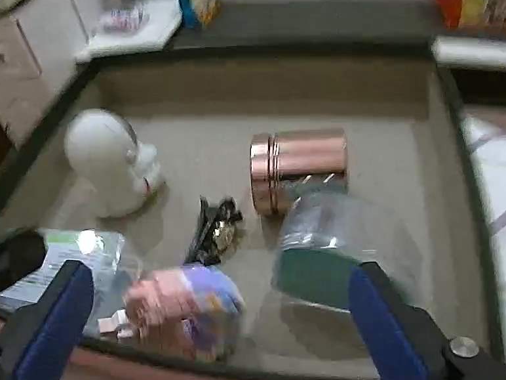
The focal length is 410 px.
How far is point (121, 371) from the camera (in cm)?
16.1
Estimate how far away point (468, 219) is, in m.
0.158
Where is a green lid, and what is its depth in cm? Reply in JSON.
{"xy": [324, 252], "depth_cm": 15.3}
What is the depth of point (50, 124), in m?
0.277
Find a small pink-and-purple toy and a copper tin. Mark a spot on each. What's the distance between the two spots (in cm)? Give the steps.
Small pink-and-purple toy: at (189, 308), depth ≈ 14.8 cm
Copper tin: at (301, 169), depth ≈ 20.1 cm
Offset across the image ≈ 7.4 cm
Depth offset = 20.1 − 14.8 = 5.3 cm
Straight-line distance = √(offset across the image² + depth offset²) = √(7.4² + 5.3²) = 9.1 cm
